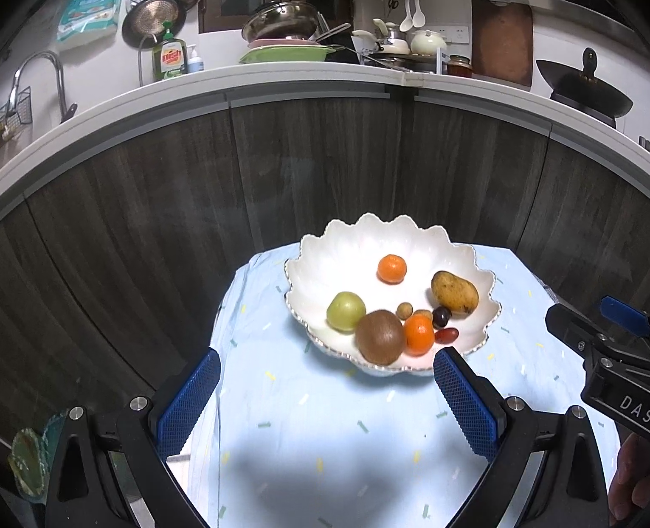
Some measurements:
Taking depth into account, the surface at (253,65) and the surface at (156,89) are 6 in apart.
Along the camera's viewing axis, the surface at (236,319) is 13 in out.
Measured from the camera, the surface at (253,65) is 13 in away.
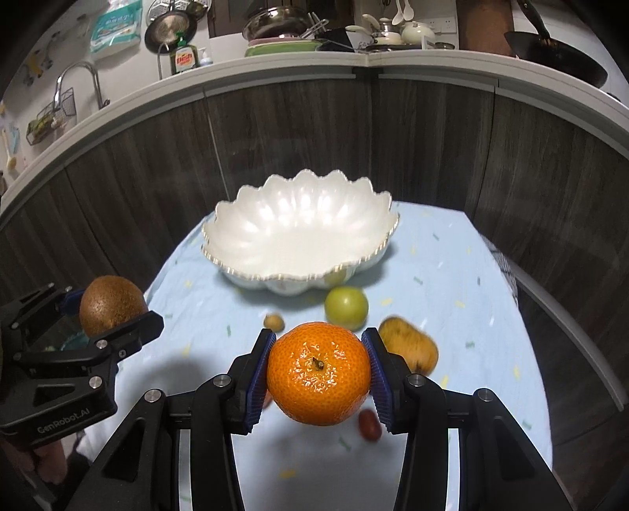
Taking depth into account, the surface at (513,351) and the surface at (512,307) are 3 in apart.
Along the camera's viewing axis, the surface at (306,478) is 6 in out.
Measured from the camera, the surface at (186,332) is 11 in away.
